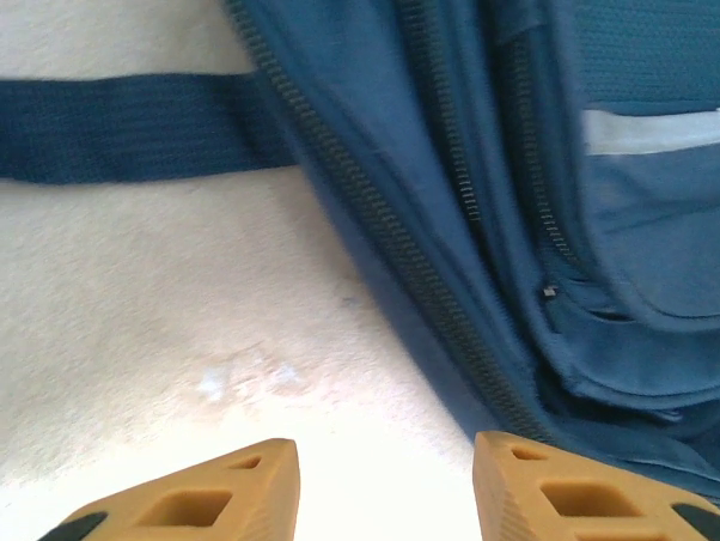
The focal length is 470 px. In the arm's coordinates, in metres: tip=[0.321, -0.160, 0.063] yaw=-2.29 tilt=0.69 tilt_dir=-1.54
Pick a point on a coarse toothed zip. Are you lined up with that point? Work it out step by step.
Coarse toothed zip: pixel (358, 192)
Going straight down, the gripper lands at: (297, 402)
Gap right in the image: about -0.006 m, ignoring height (the point only appears right of the landing spot because of the viewpoint)
Gap up in the image: about 0.052 m
Image right, in the arm's axes = (cos(yaw), sin(yaw)) = (cos(-2.29), sin(-2.29)) = (-0.659, -0.752)
Image up, in the arm's axes = (-sin(yaw), cos(yaw)) = (0.752, -0.659)
Move = gap right * image right + gap up * image up = -0.006 * (-0.659, -0.752) + 0.052 * (0.752, -0.659) = (0.043, -0.030) m
Target = tip + move = (0.321, -0.160) + (0.043, -0.030) = (0.364, -0.190) m
Length of the move = sqrt(0.043^2 + (-0.030)^2) = 0.052 m
Lined up (within 0.02 m)? 0.052 >= 0.02, so no
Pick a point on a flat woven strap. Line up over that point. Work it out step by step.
Flat woven strap: pixel (133, 127)
Going straight down, the gripper lands at: (297, 402)
Gap right in the image: about -0.043 m
Gap up in the image: about 0.072 m
Image right, in the arm's axes = (cos(yaw), sin(yaw)) = (cos(-2.29), sin(-2.29)) = (-0.659, -0.752)
Image up, in the arm's axes = (-sin(yaw), cos(yaw)) = (0.752, -0.659)
Move = gap right * image right + gap up * image up = -0.043 * (-0.659, -0.752) + 0.072 * (0.752, -0.659) = (0.082, -0.015) m
Target = tip + move = (0.321, -0.160) + (0.082, -0.015) = (0.403, -0.175) m
Length of the move = sqrt(0.082^2 + (-0.015)^2) = 0.083 m
Lined up already (within 0.02 m)? 0.083 >= 0.02, so no
